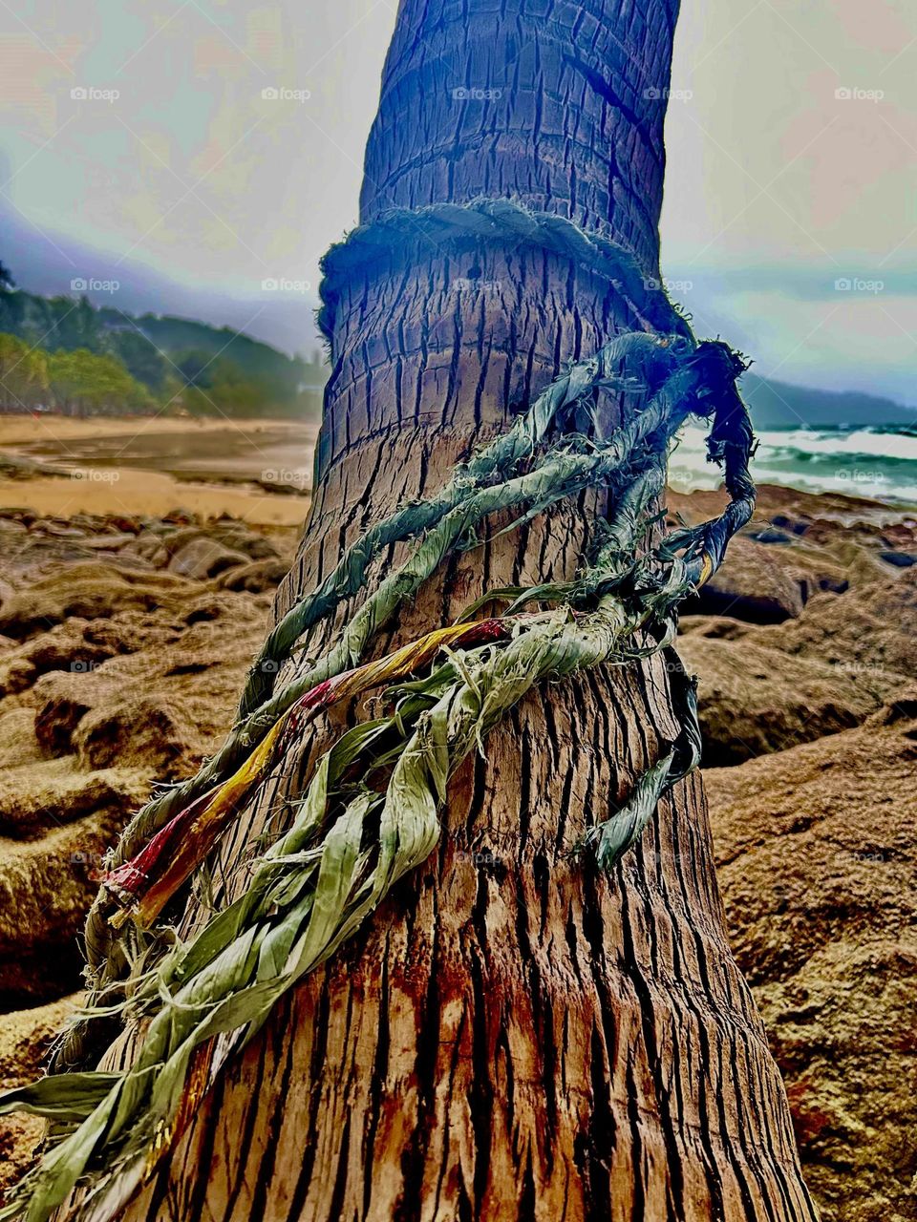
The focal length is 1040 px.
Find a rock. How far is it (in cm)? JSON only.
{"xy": [767, 699], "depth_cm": 261.9}
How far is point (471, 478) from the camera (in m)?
1.240
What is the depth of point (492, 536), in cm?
124.7
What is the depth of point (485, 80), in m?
1.444
